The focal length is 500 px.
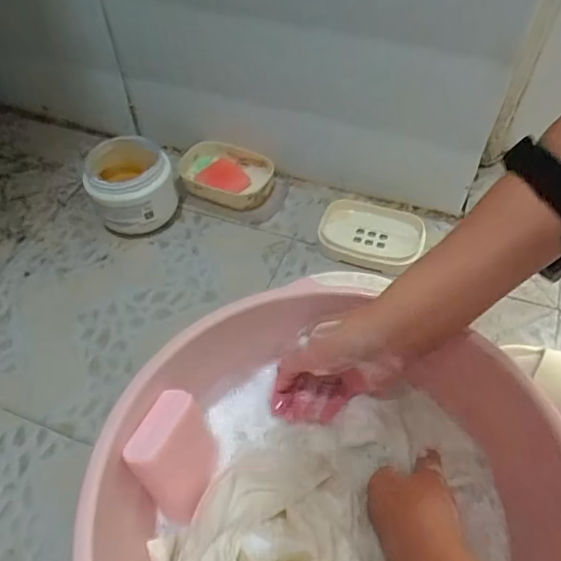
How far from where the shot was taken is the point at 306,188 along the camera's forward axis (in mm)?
668

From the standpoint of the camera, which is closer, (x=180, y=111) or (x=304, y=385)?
(x=304, y=385)

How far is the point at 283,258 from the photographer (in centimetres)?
59.3

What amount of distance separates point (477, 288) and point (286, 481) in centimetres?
18.6

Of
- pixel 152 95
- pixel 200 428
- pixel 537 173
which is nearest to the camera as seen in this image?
pixel 537 173

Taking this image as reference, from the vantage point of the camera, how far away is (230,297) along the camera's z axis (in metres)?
0.57

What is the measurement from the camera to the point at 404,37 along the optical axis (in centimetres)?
50.0

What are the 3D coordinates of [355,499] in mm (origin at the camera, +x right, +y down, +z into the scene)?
(56, 163, 372)

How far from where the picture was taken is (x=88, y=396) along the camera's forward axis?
48.7 cm

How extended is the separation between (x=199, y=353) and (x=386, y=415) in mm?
155

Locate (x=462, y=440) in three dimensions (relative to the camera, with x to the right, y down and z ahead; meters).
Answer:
(0.144, 0.126, 0.396)

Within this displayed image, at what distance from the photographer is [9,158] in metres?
0.71

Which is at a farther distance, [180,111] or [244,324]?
[180,111]

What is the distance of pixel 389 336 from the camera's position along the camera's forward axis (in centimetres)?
33.2

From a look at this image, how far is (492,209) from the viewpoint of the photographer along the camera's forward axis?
1.030ft

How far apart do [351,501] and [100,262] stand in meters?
0.39

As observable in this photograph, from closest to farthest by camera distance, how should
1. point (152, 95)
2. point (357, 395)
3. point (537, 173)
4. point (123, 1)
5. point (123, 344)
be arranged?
1. point (537, 173)
2. point (357, 395)
3. point (123, 344)
4. point (123, 1)
5. point (152, 95)

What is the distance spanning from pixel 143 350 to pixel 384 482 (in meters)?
0.28

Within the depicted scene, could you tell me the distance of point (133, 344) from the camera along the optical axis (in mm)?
524

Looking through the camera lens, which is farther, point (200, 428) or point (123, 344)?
point (123, 344)

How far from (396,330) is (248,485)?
145 millimetres

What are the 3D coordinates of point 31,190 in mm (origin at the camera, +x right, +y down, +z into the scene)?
(-342, -124, 689)

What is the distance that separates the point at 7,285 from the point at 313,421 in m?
0.40
